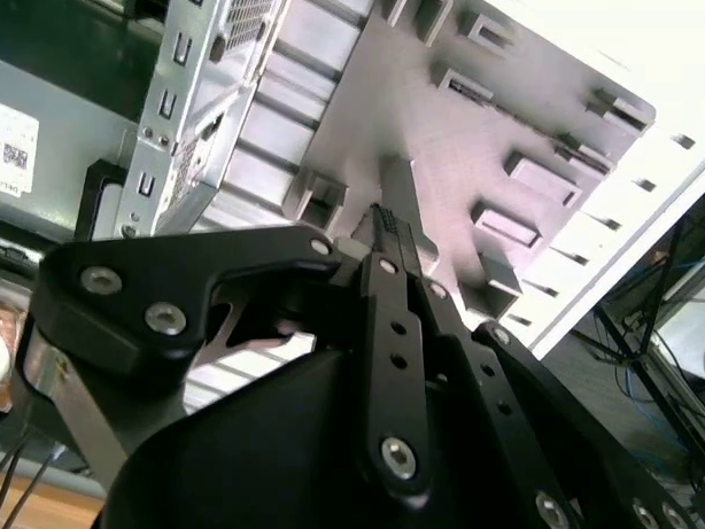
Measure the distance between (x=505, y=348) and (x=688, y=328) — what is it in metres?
1.49

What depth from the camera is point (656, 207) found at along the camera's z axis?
371mm

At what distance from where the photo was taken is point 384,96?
328 mm

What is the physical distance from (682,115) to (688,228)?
1051mm

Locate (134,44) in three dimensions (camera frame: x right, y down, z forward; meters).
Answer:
(-0.146, -0.148, 0.300)

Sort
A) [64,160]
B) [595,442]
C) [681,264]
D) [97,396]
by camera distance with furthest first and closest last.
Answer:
[681,264] → [64,160] → [595,442] → [97,396]

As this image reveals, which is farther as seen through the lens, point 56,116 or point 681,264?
point 681,264

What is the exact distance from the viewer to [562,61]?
0.31 m

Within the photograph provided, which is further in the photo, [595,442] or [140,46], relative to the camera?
[140,46]

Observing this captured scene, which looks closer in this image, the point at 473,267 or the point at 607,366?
the point at 473,267

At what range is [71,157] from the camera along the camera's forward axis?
20.2cm

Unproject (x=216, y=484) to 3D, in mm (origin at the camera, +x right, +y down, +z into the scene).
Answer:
(-17, 28, 57)

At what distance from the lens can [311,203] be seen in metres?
0.36

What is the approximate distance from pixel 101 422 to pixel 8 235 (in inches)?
7.81

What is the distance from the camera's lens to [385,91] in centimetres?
32.6

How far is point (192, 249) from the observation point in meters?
0.10

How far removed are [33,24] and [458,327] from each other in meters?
0.34

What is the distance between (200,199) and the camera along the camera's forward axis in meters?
0.34

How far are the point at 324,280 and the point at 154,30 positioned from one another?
27.3cm

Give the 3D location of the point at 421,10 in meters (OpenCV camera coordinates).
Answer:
(0.044, -0.161, 0.285)

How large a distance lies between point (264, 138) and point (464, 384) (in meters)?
0.30

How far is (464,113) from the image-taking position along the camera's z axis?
33.0 centimetres

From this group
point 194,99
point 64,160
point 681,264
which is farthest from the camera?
point 681,264
